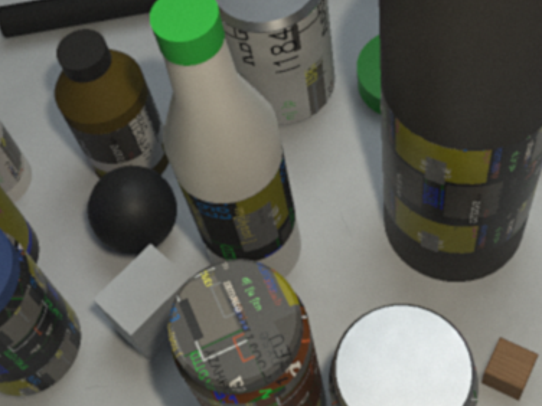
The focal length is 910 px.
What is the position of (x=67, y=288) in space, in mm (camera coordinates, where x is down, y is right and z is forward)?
(55, -132, 588)

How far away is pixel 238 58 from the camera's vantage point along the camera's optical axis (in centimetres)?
56.8

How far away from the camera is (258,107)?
17.56 inches

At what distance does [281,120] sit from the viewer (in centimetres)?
61.8

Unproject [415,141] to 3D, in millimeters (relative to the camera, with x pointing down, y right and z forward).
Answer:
(-30, 70, 437)

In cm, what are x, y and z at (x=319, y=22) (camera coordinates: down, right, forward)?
(-11.1, 3.0, 55.4)

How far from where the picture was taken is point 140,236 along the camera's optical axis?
55.6 cm

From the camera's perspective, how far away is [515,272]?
1.829 feet

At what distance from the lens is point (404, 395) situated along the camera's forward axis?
1.390ft

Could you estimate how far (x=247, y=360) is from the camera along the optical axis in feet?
1.316

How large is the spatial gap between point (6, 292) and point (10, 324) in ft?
0.070

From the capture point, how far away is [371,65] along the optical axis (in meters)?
0.621

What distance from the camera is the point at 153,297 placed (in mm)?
526
